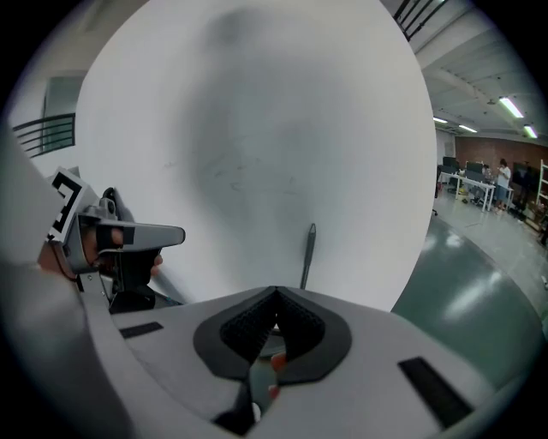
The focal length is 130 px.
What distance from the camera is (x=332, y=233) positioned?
0.328 meters

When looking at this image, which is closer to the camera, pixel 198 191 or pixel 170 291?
pixel 198 191

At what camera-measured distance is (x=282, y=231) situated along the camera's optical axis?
0.358m

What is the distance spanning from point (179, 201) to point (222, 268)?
0.304 meters

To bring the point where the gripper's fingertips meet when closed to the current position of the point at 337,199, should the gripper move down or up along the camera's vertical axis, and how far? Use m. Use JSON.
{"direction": "up", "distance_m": 0.105}

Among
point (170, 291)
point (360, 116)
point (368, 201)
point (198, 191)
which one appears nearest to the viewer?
point (360, 116)

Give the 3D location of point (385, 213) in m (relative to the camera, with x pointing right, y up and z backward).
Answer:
(0.286, 0.019, -0.274)

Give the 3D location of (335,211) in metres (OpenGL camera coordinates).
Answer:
(0.149, 0.024, -0.304)

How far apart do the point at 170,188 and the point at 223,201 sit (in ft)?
0.791

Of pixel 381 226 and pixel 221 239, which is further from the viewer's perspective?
pixel 221 239

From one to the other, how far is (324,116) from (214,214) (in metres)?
0.400

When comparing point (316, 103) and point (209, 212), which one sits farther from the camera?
point (209, 212)

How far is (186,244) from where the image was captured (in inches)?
18.96

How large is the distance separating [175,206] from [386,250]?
2.410 ft

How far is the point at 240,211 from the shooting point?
36.2 centimetres

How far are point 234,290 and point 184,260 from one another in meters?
0.278

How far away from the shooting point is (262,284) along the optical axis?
0.463 m

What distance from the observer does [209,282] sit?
0.549m

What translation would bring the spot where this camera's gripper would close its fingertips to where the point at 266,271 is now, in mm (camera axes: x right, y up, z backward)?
(-23, -122, -326)

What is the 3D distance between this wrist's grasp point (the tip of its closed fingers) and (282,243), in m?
0.270

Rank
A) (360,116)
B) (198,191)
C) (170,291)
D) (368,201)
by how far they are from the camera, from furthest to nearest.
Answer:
(170,291)
(198,191)
(368,201)
(360,116)

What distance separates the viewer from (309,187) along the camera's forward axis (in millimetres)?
295

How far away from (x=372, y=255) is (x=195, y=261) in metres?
0.672

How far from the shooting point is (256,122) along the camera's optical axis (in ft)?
0.845

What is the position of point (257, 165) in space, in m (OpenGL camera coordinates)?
(-0.044, 0.135, -0.301)

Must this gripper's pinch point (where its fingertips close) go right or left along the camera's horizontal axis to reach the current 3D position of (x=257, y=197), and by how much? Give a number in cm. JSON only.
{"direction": "left", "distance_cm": 4.0}

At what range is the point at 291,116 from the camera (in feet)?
0.781
